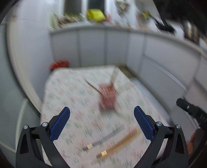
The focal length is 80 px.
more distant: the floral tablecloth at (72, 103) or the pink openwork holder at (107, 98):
The floral tablecloth.
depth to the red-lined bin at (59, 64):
37.5 inches.
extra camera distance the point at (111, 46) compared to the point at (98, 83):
22.2 inches.
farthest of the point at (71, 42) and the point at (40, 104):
The point at (71, 42).
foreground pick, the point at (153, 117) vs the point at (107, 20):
The point at (153, 117).
